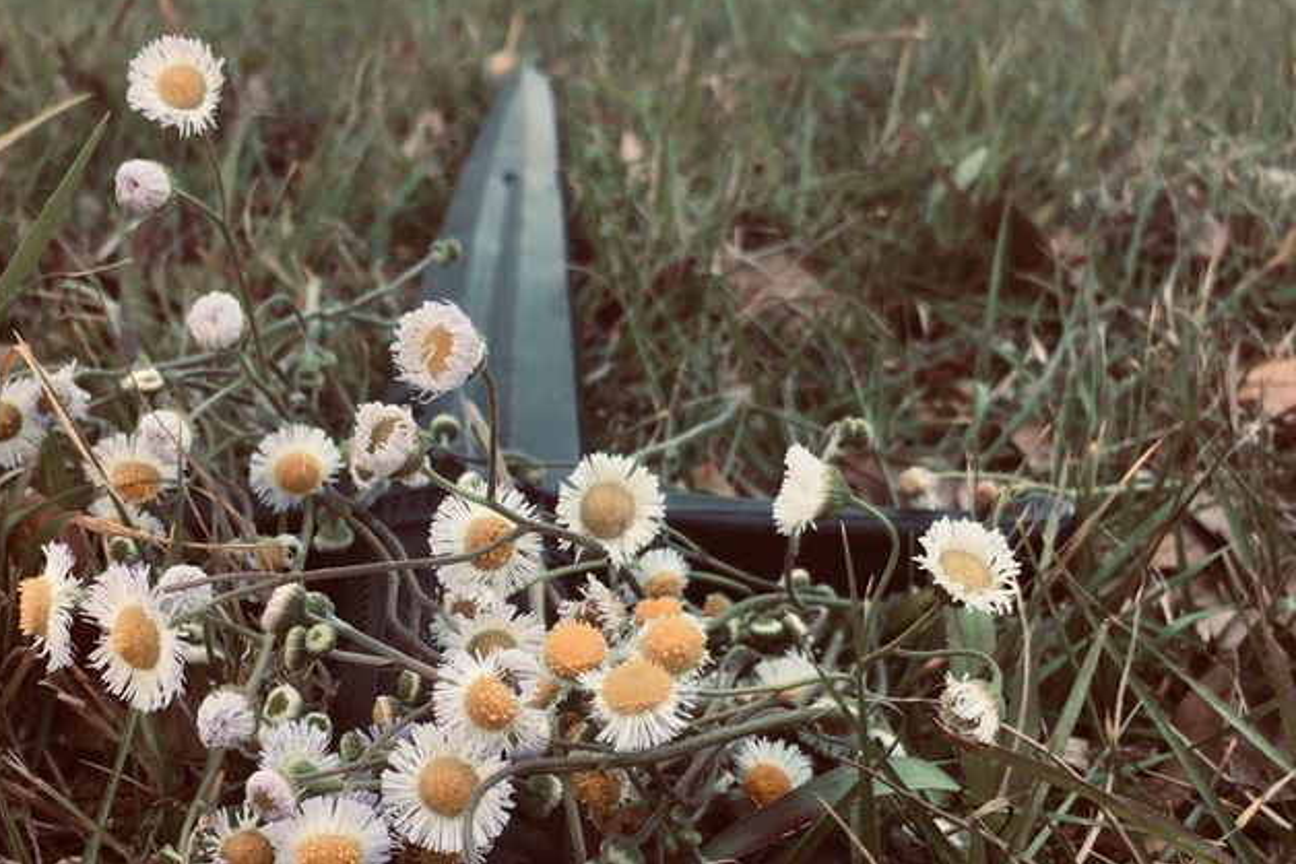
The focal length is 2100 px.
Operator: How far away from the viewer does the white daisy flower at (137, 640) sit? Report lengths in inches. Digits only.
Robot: 10.1
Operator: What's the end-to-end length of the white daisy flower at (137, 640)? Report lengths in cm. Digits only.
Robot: 1.8
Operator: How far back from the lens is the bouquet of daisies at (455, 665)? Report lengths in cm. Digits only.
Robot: 24.8
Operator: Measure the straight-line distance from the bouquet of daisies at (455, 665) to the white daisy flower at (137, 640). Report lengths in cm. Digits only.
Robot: 4.0
